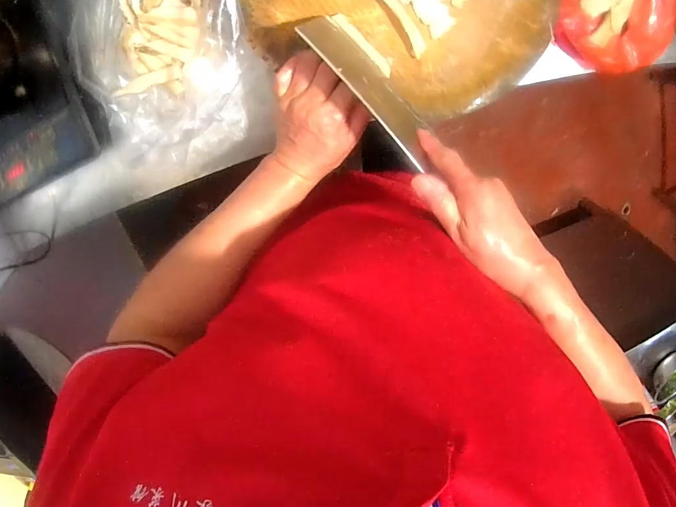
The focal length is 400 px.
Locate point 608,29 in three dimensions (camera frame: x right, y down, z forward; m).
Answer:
(0.401, -0.319, 0.417)

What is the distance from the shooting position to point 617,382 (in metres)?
0.302

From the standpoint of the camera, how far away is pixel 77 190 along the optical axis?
0.533 m

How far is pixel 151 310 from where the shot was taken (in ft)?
1.104

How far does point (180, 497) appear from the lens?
0.529 feet

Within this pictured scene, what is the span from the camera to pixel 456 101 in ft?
1.351

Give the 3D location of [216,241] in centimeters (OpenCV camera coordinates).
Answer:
(-11.8, -1.1, 37.9)

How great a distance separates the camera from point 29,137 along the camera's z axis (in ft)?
1.386

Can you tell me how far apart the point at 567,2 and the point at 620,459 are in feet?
1.763

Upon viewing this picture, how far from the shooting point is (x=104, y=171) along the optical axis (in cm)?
51.9

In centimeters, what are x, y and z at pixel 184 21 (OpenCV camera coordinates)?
(-16.9, -26.6, 37.9)

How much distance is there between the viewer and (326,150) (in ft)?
1.298

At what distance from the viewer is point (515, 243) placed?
31.7 centimetres
